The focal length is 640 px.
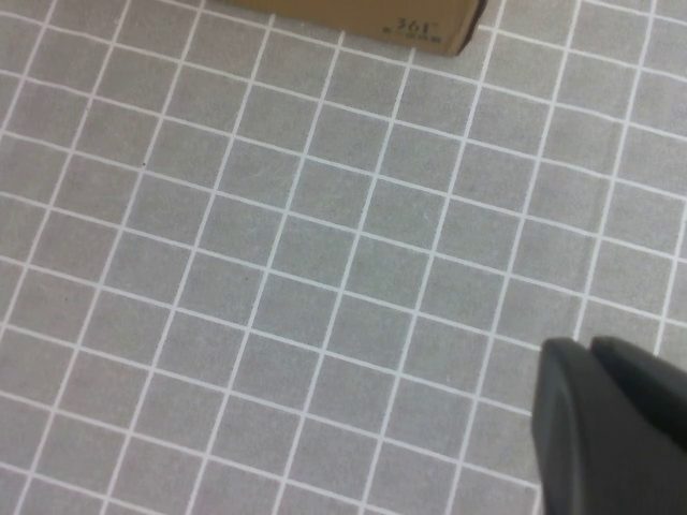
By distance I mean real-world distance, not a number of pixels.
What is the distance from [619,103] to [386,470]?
27.7 cm

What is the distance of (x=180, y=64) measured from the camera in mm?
431

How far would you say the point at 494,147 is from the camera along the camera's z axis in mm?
419

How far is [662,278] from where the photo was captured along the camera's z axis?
40.3 cm

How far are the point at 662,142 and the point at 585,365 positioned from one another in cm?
37.1

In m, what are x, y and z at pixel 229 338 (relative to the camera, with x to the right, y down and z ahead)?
(-0.065, 0.045, 0.398)

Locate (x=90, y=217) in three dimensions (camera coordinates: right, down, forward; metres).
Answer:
(-0.155, -0.030, 0.412)

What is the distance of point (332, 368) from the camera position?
39.4 cm

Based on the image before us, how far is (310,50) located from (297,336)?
190 mm

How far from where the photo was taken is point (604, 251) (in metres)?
0.406

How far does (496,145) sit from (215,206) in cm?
18.6

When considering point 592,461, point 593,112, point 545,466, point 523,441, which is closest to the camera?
point 592,461

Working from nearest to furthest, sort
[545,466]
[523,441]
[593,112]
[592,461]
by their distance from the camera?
[592,461] → [545,466] → [523,441] → [593,112]

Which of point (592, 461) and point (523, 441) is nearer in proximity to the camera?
point (592, 461)

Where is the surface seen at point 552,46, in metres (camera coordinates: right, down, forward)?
(0.144, -0.145, 0.432)

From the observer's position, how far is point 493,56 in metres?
0.431

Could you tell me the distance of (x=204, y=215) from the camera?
412 mm

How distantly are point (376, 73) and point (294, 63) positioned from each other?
0.179ft

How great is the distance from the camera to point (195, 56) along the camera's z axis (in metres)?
0.432

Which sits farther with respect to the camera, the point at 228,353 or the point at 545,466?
the point at 228,353

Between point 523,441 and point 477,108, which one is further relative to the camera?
point 477,108

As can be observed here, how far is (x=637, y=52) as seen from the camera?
0.430 metres

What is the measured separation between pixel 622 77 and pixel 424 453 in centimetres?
27.4
